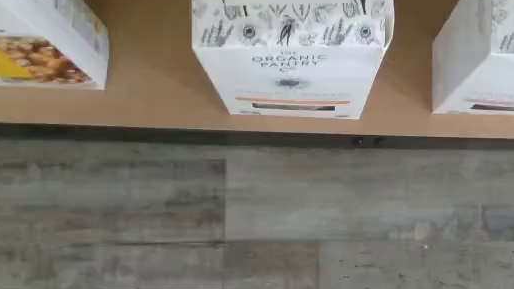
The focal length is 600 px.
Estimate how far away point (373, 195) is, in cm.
62.4
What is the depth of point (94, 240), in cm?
62.2
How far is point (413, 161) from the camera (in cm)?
62.6
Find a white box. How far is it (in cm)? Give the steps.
Location: (291, 40)
Opposite edges: (192, 45), (388, 45)
Size in pixels = 388 - 192 = 196 px
True size ~ 12.1 cm
Depth = focal length * true size / size in pixels = 600 * 12.1 / 196 = 37.0 cm
